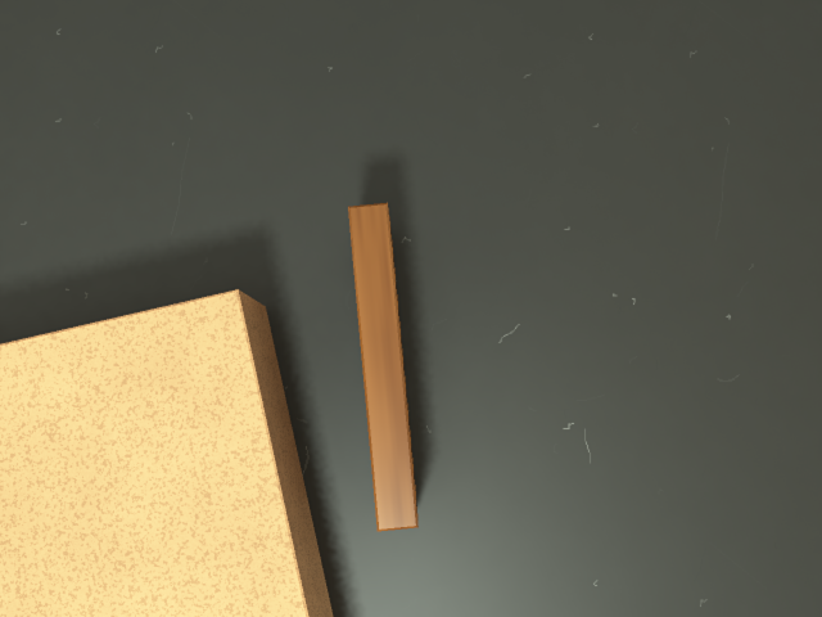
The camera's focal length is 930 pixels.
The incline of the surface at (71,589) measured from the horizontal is 0°.
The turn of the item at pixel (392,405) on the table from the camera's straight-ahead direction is 5°.
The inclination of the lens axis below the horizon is 84°.
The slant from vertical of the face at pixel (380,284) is 90°.
